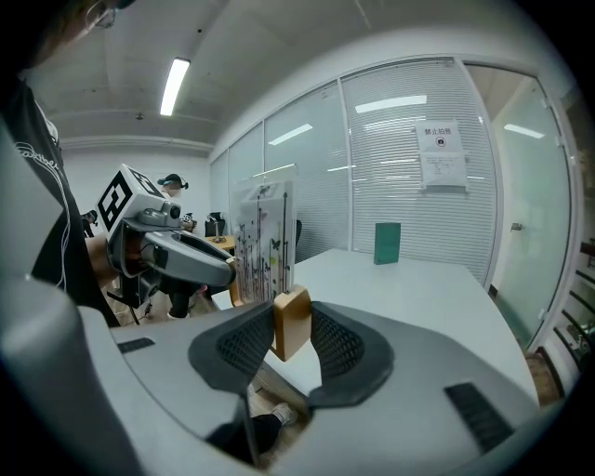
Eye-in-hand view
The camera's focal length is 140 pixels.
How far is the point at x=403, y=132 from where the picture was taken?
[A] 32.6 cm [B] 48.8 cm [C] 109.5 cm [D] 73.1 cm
[D]
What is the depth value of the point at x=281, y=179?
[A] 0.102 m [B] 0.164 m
[A]
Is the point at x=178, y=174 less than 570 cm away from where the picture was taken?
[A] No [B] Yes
[B]
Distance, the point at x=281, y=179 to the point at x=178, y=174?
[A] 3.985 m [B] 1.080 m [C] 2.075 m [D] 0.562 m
[A]
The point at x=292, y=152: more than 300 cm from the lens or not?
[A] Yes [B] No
[B]
